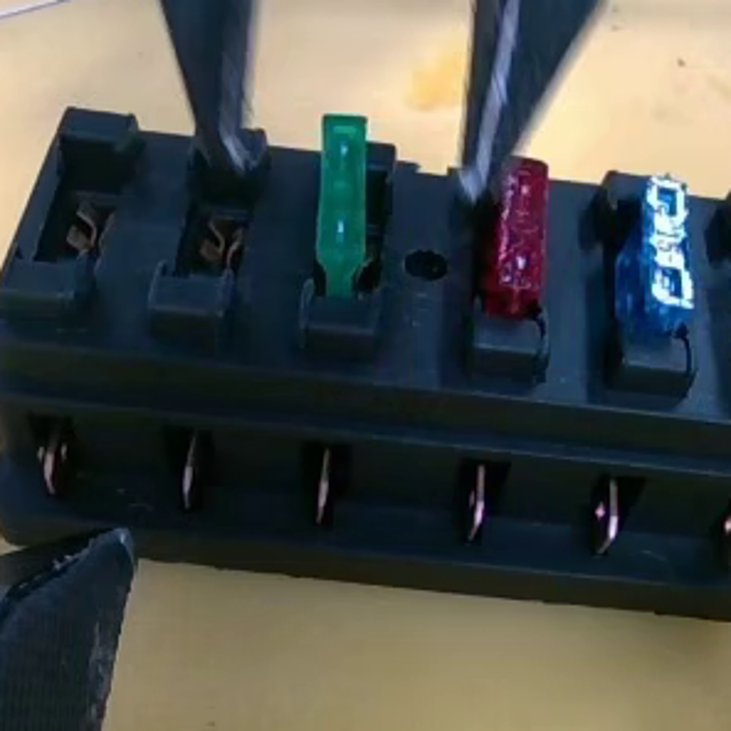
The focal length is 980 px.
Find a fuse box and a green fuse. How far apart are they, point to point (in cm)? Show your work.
Fuse box: at (309, 364), depth ~ 10.3 cm
Green fuse: at (342, 183), depth ~ 10.7 cm
Gap across the image ~ 2.0 cm
Depth gap = 10.7 - 10.3 = 0.4 cm
Total distance = sqrt(gap across the image**2 + depth gap**2) = sqrt(2.0**2 + 0.4**2) = 2.0 cm
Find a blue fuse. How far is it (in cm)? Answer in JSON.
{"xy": [655, 300], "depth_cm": 10.4}
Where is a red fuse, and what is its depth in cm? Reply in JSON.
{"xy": [517, 245], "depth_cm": 10.7}
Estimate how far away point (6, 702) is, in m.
0.070
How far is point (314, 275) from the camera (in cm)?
10.8
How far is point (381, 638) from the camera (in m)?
0.118
